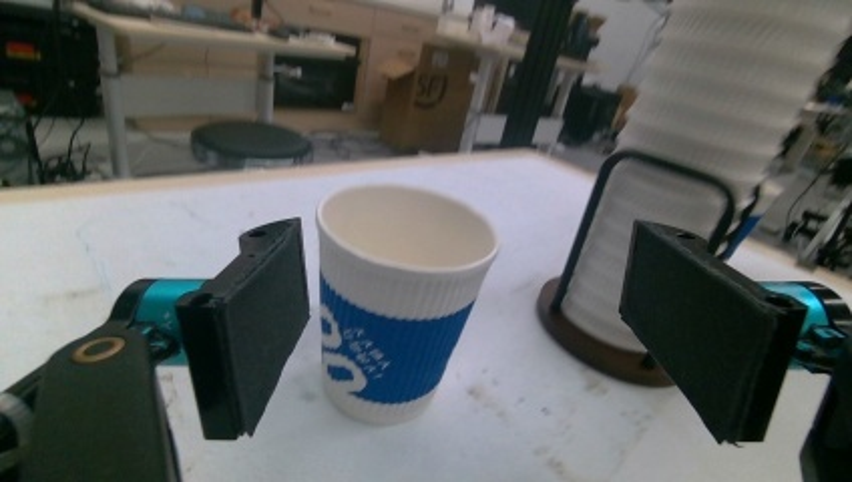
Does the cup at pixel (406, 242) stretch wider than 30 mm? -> Yep.
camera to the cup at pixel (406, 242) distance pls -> 21.8 cm.
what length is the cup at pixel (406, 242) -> 10.8 cm.
